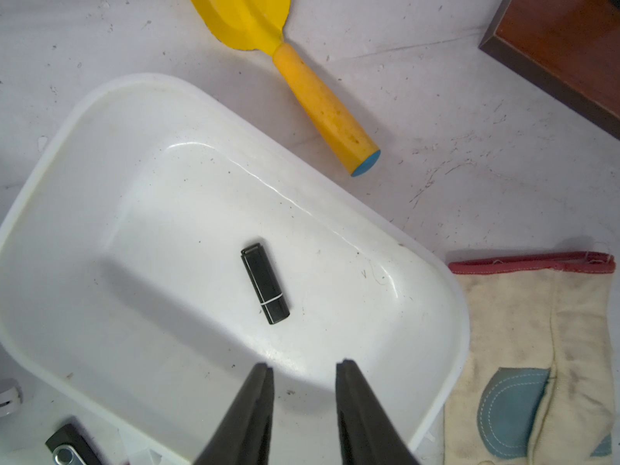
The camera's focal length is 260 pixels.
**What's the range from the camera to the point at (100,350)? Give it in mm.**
I'd say 159 mm.

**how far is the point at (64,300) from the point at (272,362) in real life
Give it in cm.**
Roughly 14.9 cm.

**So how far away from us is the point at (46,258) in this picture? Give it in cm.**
Its depth is about 16.5 cm.

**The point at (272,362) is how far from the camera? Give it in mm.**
The depth is 205 mm.

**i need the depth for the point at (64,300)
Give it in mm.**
The point at (64,300) sits about 172 mm away.

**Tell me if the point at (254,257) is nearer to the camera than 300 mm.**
yes

